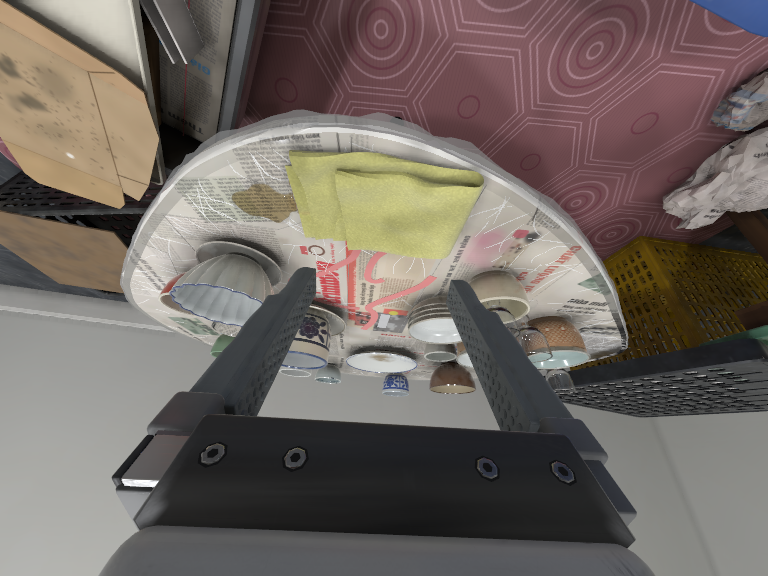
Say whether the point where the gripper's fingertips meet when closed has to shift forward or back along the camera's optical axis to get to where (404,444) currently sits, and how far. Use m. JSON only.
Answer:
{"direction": "back", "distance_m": 0.112}

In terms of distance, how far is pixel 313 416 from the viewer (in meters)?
1.17

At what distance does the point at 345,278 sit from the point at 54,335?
1.44 metres

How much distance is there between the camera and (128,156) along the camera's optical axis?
35.0 centimetres

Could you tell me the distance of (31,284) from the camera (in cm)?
108.1

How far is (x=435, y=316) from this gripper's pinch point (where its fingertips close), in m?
0.21

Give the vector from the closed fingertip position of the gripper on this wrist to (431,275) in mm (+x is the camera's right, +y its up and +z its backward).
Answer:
(61, 15, -181)

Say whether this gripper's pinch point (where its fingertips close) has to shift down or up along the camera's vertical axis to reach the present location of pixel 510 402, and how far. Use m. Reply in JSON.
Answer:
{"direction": "down", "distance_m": 0.038}

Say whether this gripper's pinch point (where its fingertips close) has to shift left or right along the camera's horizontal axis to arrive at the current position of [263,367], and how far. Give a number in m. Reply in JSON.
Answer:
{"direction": "left", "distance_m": 0.039}

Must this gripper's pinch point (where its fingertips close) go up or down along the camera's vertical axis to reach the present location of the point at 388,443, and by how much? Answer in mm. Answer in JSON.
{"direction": "down", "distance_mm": 33}

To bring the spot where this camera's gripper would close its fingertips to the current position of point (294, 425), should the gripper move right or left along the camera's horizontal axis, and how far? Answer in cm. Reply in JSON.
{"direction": "left", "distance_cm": 1.8}

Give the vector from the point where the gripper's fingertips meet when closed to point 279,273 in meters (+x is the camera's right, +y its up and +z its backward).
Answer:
(-0.130, 0.017, -0.173)

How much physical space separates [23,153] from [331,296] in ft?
1.42

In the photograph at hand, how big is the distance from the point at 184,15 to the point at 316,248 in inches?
10.56

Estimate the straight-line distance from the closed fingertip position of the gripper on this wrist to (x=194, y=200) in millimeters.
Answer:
217

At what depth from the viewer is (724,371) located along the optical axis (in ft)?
1.44

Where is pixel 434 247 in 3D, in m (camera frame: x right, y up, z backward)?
(0.051, 0.041, -0.275)

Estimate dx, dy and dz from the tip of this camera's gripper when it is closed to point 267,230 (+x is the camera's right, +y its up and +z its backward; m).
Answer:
(-0.124, 0.060, -0.123)

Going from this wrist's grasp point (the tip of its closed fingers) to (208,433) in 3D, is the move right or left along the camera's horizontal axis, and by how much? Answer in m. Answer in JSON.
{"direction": "left", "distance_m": 0.034}

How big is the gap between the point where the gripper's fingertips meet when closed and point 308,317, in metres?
0.27
